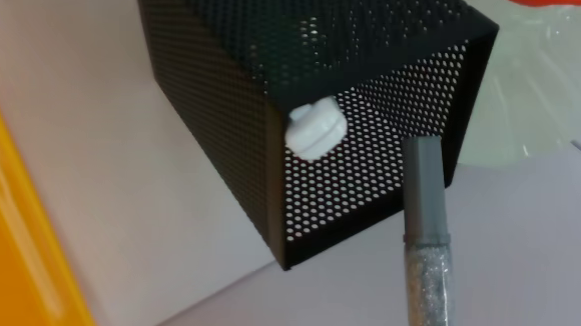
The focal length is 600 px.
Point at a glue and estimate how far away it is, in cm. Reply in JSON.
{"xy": [314, 131], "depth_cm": 14.4}
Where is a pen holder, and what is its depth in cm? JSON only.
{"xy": [260, 38], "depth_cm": 16.4}
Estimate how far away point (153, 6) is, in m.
0.211
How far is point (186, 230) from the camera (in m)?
0.332
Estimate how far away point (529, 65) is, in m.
0.383
